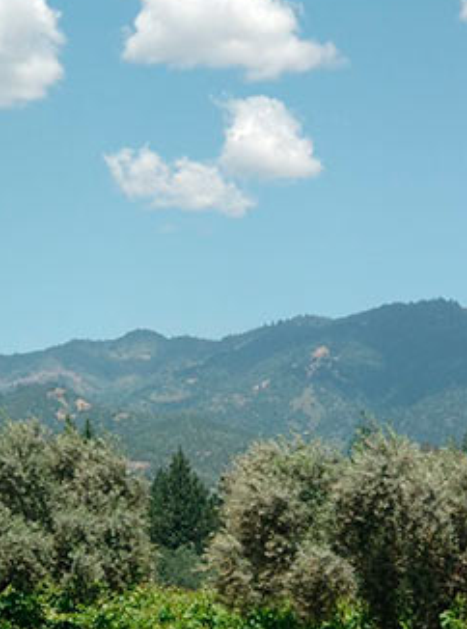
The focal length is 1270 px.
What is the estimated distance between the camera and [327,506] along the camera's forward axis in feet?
82.3

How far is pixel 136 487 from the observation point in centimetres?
3465

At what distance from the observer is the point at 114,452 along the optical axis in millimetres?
35120

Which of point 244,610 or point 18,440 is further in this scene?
point 18,440

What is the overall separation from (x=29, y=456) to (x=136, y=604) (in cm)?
492

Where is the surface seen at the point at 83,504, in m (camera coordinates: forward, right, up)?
(32.93, -3.92, -4.98)

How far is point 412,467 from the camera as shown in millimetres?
23384

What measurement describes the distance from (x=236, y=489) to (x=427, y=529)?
14.9 ft

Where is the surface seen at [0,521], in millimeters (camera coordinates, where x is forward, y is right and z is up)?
(30790, -5721, -5099)

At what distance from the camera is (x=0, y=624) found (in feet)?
103

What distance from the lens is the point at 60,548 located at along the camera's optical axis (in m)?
31.7

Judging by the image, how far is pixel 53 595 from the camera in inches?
1254

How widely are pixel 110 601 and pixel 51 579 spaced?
1616 mm

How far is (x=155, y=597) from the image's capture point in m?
33.2

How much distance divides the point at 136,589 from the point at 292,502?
9.35m

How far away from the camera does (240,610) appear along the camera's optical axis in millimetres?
26587

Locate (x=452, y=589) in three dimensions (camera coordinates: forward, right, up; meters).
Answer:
(23.33, 4.07, -5.10)

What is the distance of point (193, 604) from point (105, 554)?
3379 millimetres

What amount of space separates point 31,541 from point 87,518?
191cm
